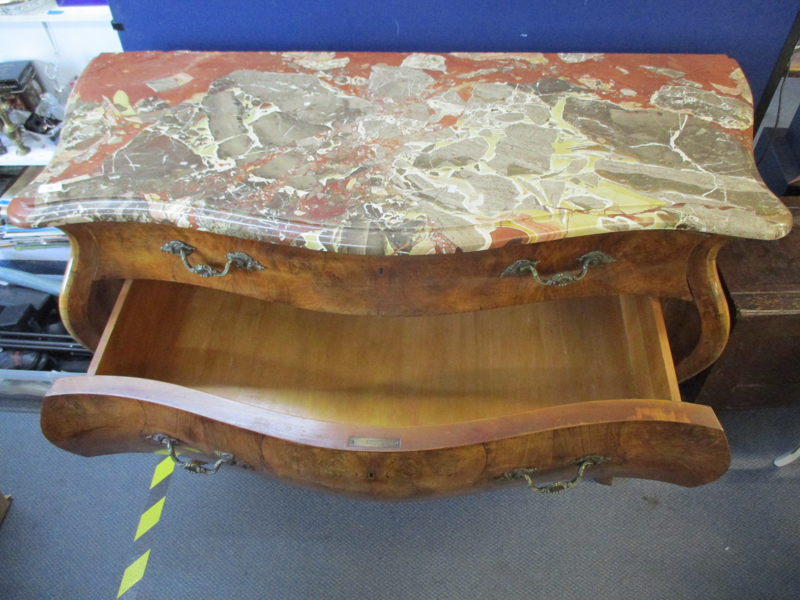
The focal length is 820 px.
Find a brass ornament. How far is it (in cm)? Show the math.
Pixel: (558, 277)
Opposite edges: (500, 275), (616, 261)
Apparent span = √((616 - 500)² + (275 - 261)²) = 117 px
Actual span ≈ 17.6 cm
Depth = focal length × actual span / apparent span = 820 × 17.6 / 117 = 123.4 cm
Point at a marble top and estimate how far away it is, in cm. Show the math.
Pixel: (407, 147)
Opposite edges: (60, 147), (749, 153)
Apparent span = √((749 - 60)² + (153 - 147)²) = 689 px
Actual span ≈ 106.6 cm
Depth = focal length × actual span / apparent span = 820 × 106.6 / 689 = 126.9 cm
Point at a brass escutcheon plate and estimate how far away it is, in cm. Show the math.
Pixel: (374, 442)
Opposite edges: (347, 442), (399, 443)
Apparent span = √((399 - 347)² + (443 - 442)²) = 52 px
Actual span ≈ 7.3 cm
Depth = focal length × actual span / apparent span = 820 × 7.3 / 52 = 115.1 cm
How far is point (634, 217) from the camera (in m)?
1.148
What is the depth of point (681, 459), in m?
1.217
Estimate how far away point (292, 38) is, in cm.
153.3
